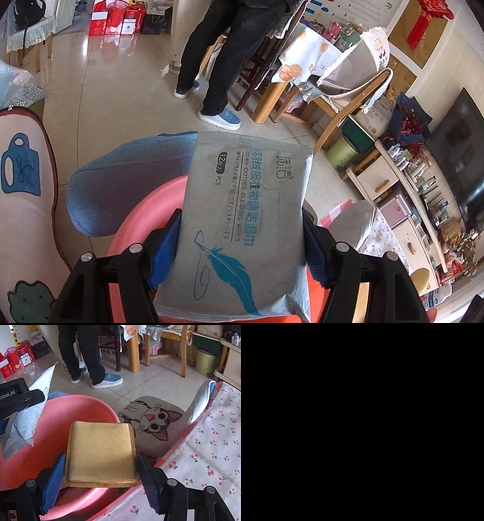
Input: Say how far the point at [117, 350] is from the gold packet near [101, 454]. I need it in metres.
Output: about 1.30 metres
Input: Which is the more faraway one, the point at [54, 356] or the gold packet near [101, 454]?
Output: the point at [54, 356]
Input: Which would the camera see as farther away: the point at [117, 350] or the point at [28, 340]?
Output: the point at [28, 340]
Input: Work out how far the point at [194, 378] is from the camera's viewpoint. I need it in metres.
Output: about 1.20 metres
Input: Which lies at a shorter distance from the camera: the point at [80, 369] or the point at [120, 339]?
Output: the point at [120, 339]
